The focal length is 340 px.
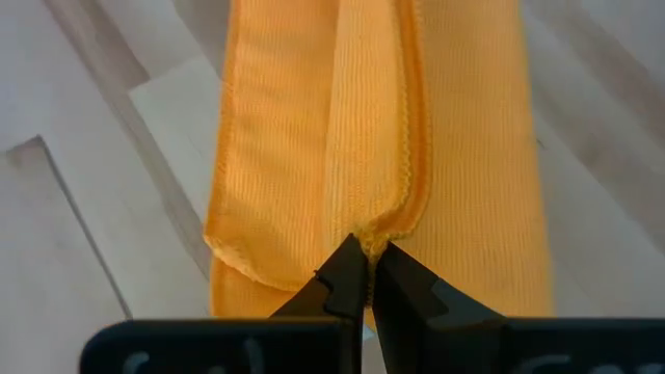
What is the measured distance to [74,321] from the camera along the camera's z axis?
0.460 ft

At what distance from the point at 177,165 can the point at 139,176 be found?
0.058ft

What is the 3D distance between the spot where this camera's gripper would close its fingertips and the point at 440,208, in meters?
0.059

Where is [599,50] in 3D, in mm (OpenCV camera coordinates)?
(154, -82, 195)

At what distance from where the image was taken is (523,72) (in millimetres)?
181

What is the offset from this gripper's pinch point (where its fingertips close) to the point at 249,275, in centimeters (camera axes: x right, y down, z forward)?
(-4.6, 1.7, 3.3)

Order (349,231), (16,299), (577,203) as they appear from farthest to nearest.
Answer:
(577,203) > (16,299) > (349,231)

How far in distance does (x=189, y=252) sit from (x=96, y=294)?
0.042m

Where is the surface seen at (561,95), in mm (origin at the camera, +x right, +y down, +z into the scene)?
(126, -53, 185)

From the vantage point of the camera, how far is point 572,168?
0.173 meters

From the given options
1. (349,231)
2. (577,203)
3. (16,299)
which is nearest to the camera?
(349,231)

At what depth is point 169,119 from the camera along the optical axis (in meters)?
0.167

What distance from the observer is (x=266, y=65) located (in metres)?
0.172

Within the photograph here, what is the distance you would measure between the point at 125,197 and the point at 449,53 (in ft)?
0.581

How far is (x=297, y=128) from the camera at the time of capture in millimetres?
163

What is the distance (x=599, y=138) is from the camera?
0.179m

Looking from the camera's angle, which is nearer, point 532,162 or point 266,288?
point 266,288

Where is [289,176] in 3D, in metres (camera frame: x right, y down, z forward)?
(-0.021, -0.007, 0.155)

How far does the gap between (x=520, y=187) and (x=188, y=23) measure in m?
0.192

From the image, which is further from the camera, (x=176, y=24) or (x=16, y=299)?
(x=176, y=24)

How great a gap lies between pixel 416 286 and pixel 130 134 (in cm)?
15.7

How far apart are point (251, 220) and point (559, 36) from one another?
8.00 inches

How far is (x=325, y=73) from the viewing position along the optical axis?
17.2 centimetres

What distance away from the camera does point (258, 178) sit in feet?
0.508

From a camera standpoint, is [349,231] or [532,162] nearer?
[349,231]

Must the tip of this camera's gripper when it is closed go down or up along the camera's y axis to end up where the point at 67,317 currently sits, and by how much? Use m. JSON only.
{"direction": "down", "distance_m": 0.035}

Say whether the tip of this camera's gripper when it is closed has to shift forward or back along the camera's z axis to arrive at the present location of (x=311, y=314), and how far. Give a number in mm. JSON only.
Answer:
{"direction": "back", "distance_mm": 50}
